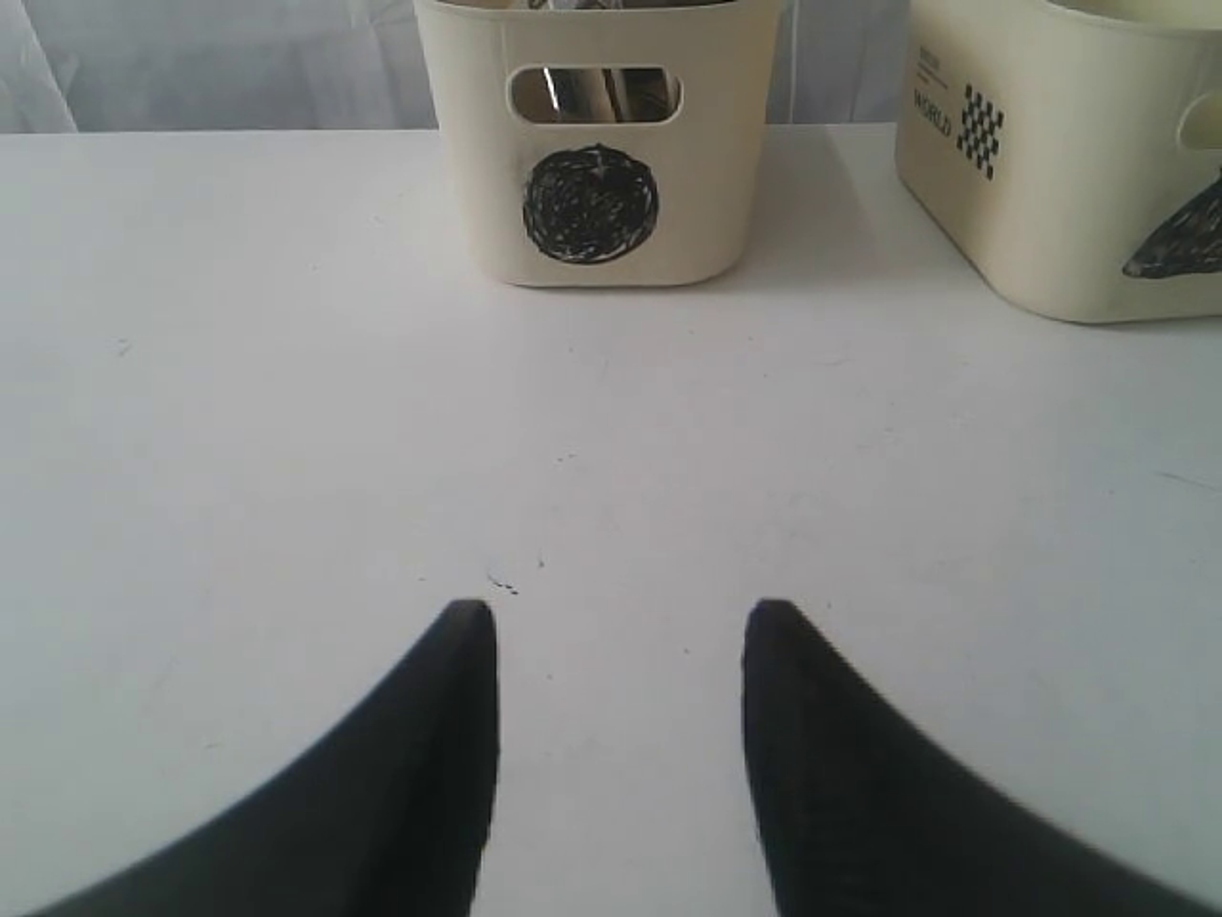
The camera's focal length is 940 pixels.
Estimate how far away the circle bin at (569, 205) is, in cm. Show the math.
Actual size ≈ 15.6 cm
Opposite edges: (443, 143), (760, 143)
Apparent size = 760 − 443 = 317 px
Depth = focal length × actual size ÷ apparent size = 940 × 15.6 ÷ 317 = 46.3 cm
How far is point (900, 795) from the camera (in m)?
0.07
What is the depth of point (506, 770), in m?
0.27
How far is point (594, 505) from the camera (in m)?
0.37
